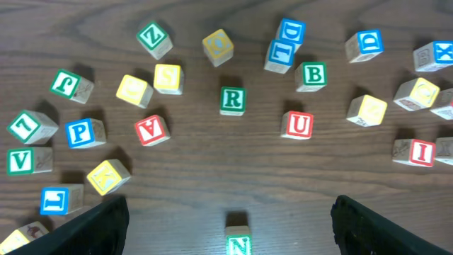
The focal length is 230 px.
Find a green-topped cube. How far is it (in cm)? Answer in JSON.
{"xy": [312, 70], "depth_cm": 28.4}
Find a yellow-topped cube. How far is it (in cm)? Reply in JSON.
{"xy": [134, 92], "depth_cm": 27.5}
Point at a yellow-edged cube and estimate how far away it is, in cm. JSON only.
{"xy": [217, 44], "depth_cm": 28.4}
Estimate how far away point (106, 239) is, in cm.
8.1
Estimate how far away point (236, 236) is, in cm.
26.3
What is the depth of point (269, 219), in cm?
29.5
